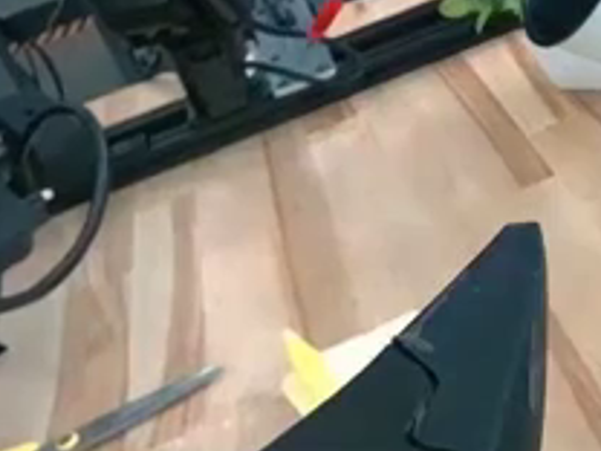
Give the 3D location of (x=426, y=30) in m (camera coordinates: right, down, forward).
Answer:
(0.099, -0.155, 0.741)

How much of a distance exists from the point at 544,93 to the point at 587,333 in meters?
0.24

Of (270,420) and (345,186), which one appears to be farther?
(345,186)

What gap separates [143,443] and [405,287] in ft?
0.50

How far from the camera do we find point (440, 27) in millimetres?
736

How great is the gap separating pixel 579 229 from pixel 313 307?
6.04 inches

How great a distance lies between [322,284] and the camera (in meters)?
0.56

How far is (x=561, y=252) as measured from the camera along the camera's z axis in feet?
1.62

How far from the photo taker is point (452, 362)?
0.239 ft

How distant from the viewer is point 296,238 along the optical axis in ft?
1.99

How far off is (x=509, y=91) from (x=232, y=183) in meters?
0.21

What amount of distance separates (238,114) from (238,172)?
0.06 m

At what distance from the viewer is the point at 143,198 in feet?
2.38

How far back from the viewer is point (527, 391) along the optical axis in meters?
0.07

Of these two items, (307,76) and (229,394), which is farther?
(307,76)

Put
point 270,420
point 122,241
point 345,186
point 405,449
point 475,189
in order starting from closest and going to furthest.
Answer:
point 405,449 → point 270,420 → point 475,189 → point 345,186 → point 122,241

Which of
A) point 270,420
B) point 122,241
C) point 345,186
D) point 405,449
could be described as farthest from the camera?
point 122,241

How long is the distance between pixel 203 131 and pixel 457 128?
8.02 inches

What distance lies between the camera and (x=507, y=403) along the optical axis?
0.07 m

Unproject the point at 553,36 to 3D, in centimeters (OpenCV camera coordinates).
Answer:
(11.7, -8.8, 42.4)

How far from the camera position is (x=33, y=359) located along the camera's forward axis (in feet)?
2.00

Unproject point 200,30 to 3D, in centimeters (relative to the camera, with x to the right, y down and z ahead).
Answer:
(-6.9, -14.0, 69.3)
